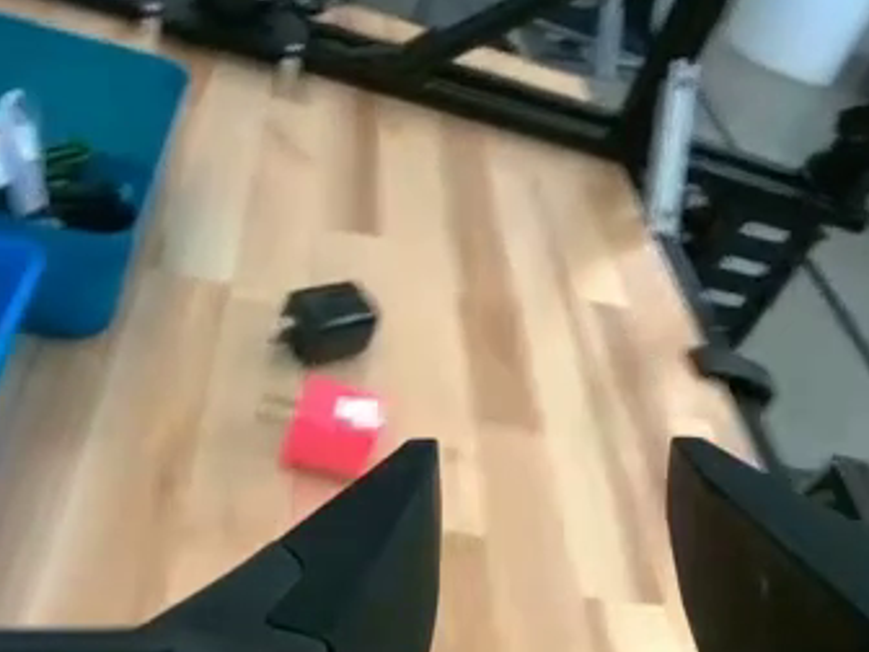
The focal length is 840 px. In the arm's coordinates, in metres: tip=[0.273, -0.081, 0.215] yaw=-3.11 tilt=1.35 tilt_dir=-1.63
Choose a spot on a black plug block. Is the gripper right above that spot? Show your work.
Black plug block: pixel (329, 319)
Spot straight below the gripper: below the picture
Gap right in the picture ≈ -0.028 m
Gap up in the picture ≈ 0.269 m
Picture right, in the arm's axes = (cos(yaw), sin(yaw)) = (cos(-3.11), sin(-3.11)) = (-1.000, -0.032)
Picture up, in the arm's axes = (-sin(yaw), cos(yaw)) = (0.032, -1.000)
Move = gap right · picture right + gap up · picture up = -0.028 · (-1.000, -0.032) + 0.269 · (0.032, -1.000) = (0.037, -0.268) m
Goal = tip + move = (0.273, -0.081) + (0.037, -0.268) = (0.310, -0.349) m
Length of the move = √(0.037² + (-0.268)²) = 0.271 m
Lined up (within 0.02 m)? 0.271 ≥ 0.02, so no
